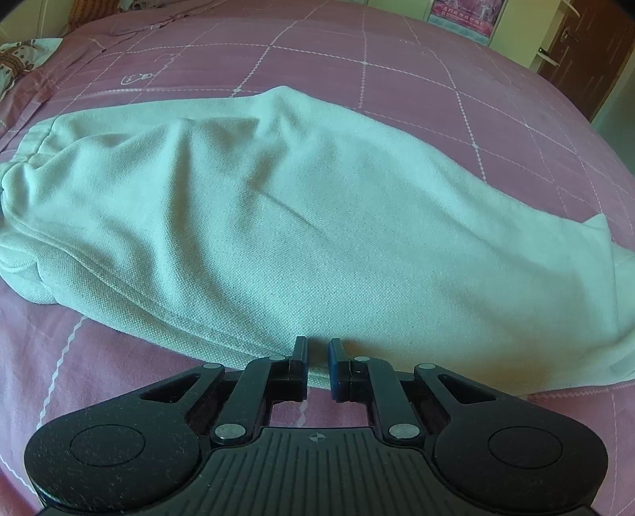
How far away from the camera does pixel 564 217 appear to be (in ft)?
0.91

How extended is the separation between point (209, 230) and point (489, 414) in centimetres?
18.2

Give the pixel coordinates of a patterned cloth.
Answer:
(16, 68)

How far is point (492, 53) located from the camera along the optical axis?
769 millimetres

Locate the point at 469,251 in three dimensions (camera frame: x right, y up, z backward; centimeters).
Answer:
(12.0, 1.8, -21.2)

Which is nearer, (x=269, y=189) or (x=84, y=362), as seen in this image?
(x=84, y=362)

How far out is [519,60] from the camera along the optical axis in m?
1.16

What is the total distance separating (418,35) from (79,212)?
36.03 inches

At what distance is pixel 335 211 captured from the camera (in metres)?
0.21

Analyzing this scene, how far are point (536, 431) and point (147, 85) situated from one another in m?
0.50

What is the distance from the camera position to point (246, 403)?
72mm

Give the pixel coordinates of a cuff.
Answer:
[599, 237]

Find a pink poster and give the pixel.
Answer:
(464, 16)

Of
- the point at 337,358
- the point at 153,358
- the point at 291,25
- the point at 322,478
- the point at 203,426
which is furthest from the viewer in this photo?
the point at 291,25

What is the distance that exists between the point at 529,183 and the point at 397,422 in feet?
1.22

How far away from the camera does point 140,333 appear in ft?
0.48

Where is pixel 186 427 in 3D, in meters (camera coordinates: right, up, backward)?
(-0.031, -0.036, -0.058)

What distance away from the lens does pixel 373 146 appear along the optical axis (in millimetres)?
252

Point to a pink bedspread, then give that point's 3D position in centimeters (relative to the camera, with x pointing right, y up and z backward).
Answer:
(457, 91), at (23.4, 30.6, -38.6)

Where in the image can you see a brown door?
(587, 51)

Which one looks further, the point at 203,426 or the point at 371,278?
the point at 371,278

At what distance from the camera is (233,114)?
0.26 meters
